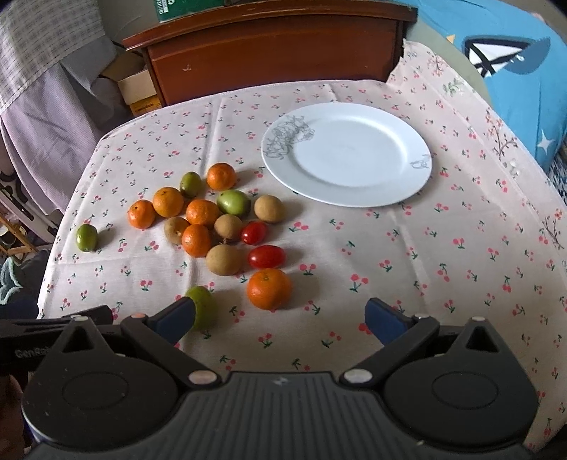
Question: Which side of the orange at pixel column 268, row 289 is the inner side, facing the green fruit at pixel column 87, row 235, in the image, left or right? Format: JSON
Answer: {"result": "left"}

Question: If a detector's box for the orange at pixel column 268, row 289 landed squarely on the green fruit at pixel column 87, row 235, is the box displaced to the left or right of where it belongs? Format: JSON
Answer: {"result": "left"}

